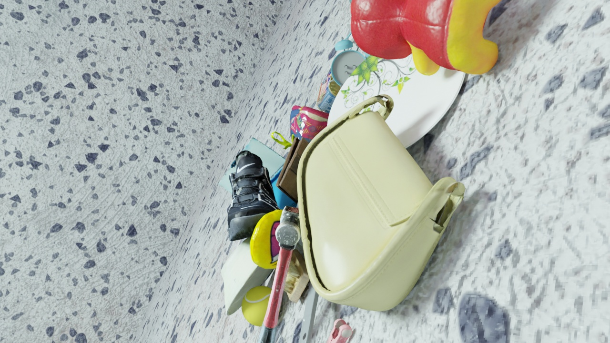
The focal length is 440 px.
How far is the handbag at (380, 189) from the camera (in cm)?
50.6
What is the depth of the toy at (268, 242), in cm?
66.3
